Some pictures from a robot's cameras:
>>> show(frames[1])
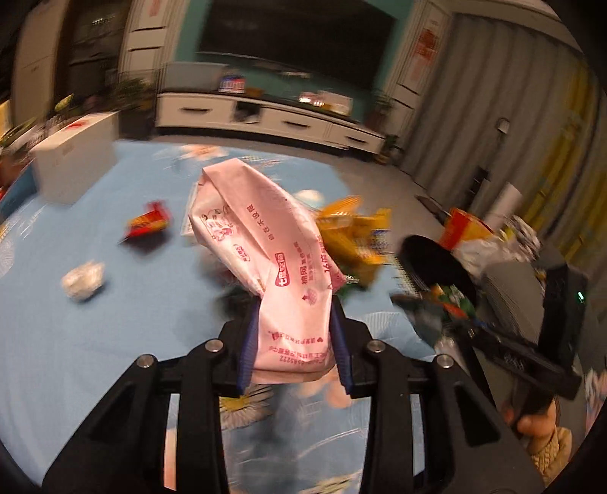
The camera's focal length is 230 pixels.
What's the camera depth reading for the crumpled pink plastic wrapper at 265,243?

13.2 cm.

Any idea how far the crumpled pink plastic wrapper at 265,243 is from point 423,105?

294.7 cm.

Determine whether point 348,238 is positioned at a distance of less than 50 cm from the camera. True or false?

True.

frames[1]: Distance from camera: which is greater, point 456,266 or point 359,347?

Point 456,266.

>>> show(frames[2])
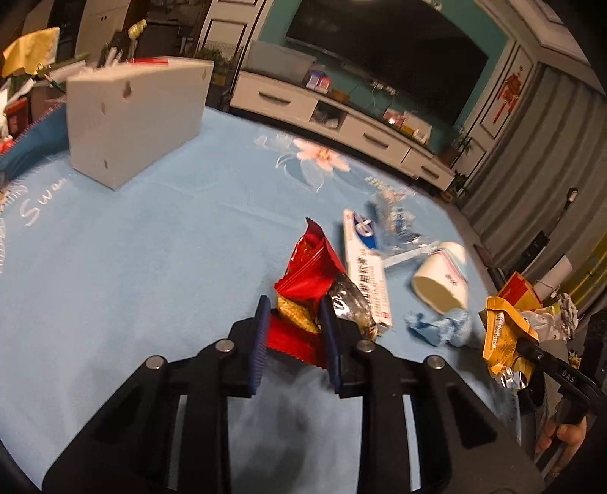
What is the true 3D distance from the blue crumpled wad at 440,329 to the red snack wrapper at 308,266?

17.1 cm.

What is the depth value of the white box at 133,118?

16.2 cm.

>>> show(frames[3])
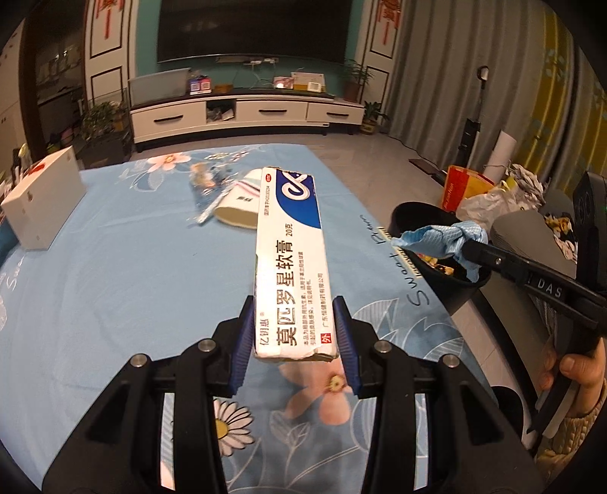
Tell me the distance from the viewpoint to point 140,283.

23.6 cm.

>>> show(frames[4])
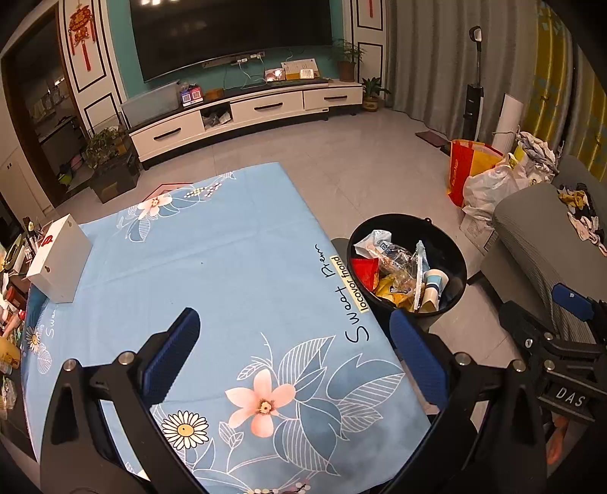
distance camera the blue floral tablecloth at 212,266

38.9 cm.

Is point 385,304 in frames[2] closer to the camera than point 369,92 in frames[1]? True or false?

True.

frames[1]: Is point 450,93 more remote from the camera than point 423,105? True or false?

False.

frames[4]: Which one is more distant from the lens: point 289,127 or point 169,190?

Point 289,127.

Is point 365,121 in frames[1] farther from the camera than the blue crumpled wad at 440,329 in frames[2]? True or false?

True.

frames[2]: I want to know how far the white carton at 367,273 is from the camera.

20.0 cm.

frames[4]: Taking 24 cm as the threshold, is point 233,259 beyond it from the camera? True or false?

True.

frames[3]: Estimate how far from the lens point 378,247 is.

32.7 cm.

